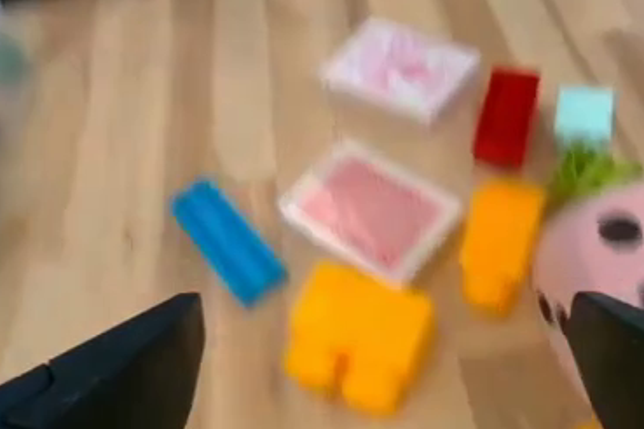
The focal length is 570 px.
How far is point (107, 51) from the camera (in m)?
0.492
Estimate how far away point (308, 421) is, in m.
0.286
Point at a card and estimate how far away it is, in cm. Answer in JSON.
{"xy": [377, 215], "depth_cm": 34.6}
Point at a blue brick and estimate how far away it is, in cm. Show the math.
Position in the image: (245, 262)
Edge pixels: (206, 257), (249, 223)
Size in pixels = sqrt((249 - 206)^2 + (257 - 223)^2) = 55 px
Actual size: about 3.3 cm
Depth = focal length * actual size / size in pixels = 570 * 3.3 / 55 = 34.2 cm
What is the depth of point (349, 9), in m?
0.464
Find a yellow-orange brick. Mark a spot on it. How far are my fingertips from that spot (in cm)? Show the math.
Where the fingertips would meet: pixel (396, 320), depth: about 11.0 cm
Yellow-orange brick: pixel (362, 321), depth: about 27.5 cm
Forward = object depth - fingertip depth = 27.5 - 11.0 = 16.5 cm
Right of the fingertips: about -0.1 cm
Down from the fingertips: about 3.0 cm
Straight-line distance = sqrt(forward^2 + right^2 + down^2) = sqrt(16.5^2 + (-0.1)^2 + 3.0^2) = 16.8 cm
